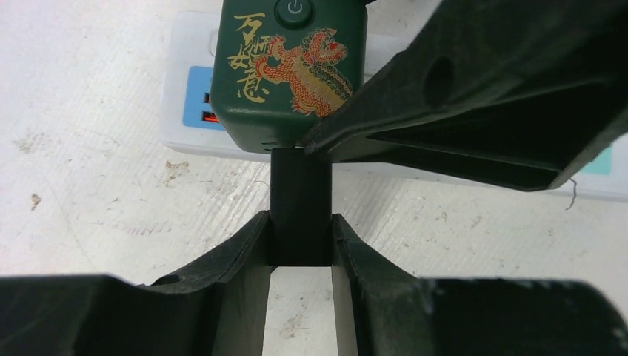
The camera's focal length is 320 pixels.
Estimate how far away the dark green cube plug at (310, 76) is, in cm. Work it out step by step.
Real span ≈ 5.4 cm
Edge pixels: (213, 76), (363, 76)
Apparent span = 363 - 213 = 150 px
Depth = focal length · real span / apparent span = 320 · 5.4 / 150 = 11.5 cm
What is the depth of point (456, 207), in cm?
22.0
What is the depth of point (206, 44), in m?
0.17
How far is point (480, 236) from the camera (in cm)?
22.2
